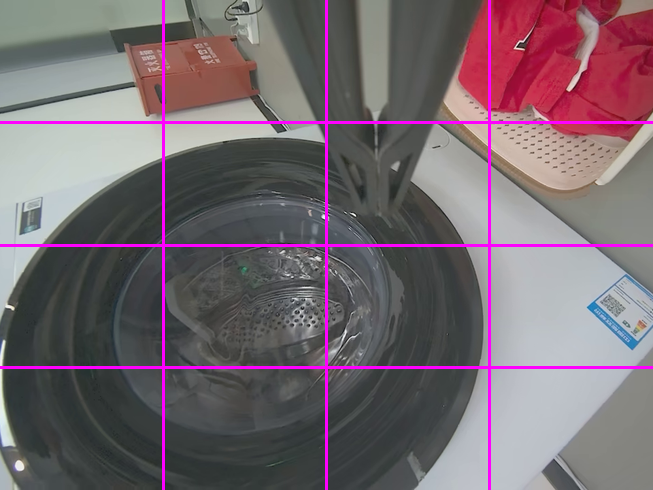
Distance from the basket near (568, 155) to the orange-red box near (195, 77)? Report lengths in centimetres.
Approximately 146.4 cm
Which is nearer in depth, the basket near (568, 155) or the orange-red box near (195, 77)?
The basket
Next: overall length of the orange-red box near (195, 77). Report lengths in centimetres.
Approximately 46.7 cm
